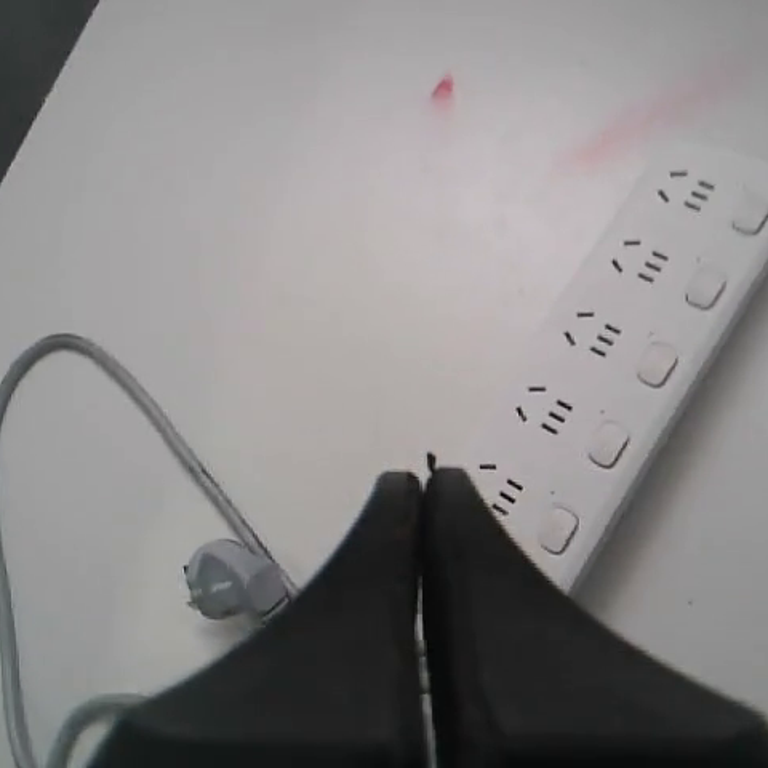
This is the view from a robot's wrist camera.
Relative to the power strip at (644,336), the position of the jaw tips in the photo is lower.
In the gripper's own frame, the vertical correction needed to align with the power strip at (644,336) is 4.4 cm down.
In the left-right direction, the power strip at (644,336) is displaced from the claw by 9.8 cm to the right.
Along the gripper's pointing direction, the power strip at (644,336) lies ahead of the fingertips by 22.4 cm.
